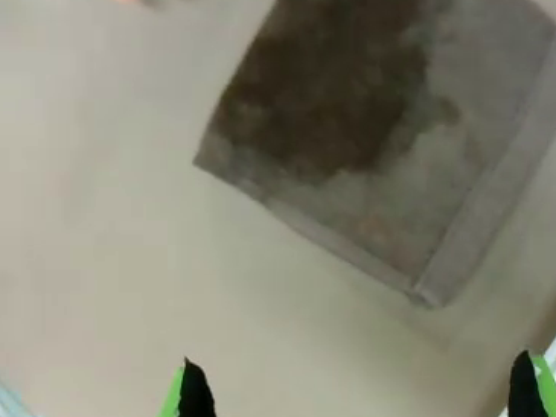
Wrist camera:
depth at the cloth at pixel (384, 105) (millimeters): 275
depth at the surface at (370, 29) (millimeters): 275
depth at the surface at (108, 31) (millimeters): 348
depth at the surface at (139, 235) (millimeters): 346
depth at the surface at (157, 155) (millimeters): 338
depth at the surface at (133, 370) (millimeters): 357
